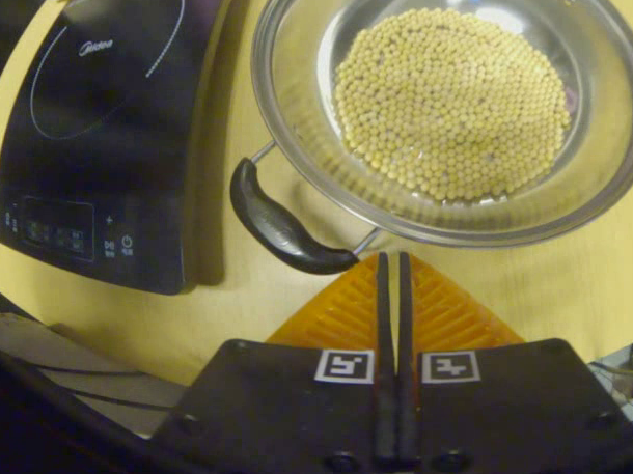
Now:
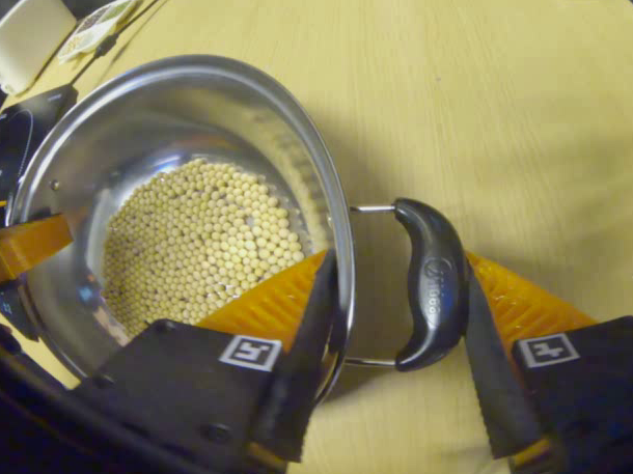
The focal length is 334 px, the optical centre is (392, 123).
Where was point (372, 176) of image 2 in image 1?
hidden
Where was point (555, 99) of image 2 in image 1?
[630, 7]
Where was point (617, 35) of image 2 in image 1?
out of view
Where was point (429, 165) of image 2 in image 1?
hidden
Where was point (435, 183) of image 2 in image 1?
hidden
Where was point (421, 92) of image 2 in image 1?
out of view
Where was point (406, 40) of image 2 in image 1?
out of view
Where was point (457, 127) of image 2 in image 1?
hidden
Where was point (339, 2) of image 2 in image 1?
out of view
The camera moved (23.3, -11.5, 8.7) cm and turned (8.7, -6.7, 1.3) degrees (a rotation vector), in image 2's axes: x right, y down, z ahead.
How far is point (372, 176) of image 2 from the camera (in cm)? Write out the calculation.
In image 1: hidden, so can't triangulate
Estimated depth ≈ 21.7 cm
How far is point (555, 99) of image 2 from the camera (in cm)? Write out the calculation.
In image 1: (630, 7)
Lens distortion: too large to triangulate
Estimated depth ≈ 24.3 cm
